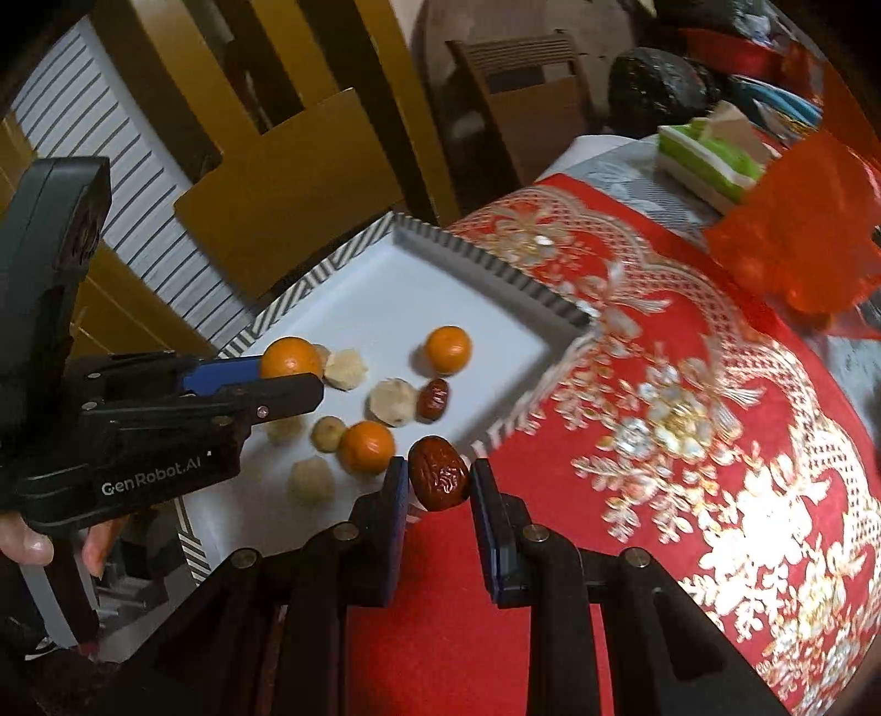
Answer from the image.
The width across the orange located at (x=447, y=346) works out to 1.2 in.
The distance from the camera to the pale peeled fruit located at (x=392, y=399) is 8.6 in.
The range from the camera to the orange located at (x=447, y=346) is 8.6 in.
